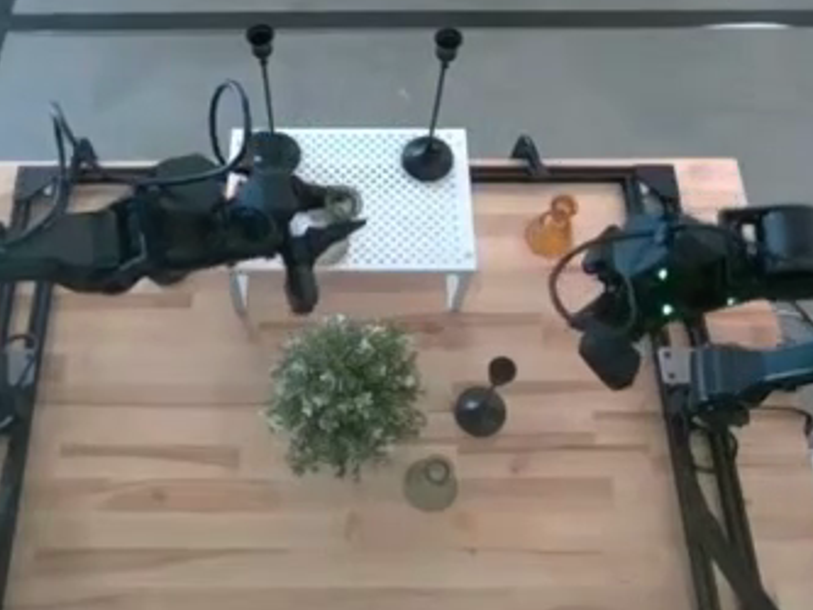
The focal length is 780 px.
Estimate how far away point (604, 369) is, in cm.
73.9
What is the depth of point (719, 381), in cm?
89.8
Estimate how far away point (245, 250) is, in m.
0.746
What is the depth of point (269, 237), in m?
0.729
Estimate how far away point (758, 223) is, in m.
0.664
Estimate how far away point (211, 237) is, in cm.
73.0
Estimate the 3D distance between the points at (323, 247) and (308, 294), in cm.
8.1
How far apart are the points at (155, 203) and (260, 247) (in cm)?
13.0
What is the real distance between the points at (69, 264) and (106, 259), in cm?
3.2
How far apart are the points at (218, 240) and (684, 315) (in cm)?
44.4
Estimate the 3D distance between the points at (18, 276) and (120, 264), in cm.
9.3
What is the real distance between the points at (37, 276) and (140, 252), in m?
0.099
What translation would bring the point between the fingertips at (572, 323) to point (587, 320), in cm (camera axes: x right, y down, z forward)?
0.4, -0.5, -3.8
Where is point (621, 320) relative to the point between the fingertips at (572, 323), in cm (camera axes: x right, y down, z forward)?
2.2, -0.7, -8.5
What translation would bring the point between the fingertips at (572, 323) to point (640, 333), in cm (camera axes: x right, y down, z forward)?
4.3, 0.6, -8.1
